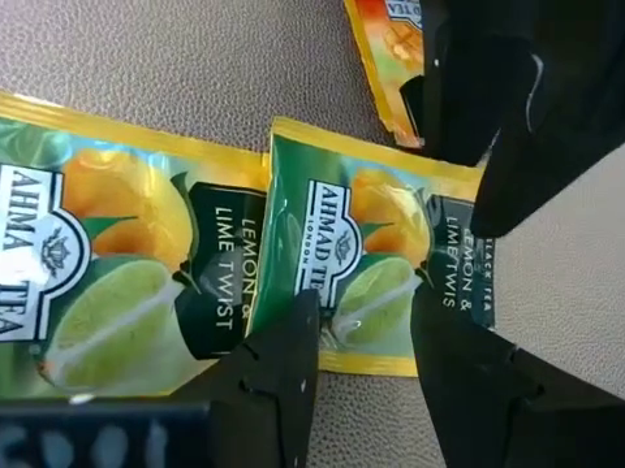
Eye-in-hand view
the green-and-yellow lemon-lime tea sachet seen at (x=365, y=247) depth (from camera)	0.109 m
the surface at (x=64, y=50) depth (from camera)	0.099 m
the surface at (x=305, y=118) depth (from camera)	0.118 m
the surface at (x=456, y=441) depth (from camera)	0.078 m
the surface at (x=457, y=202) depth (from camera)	0.122 m
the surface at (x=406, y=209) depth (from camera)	0.114 m
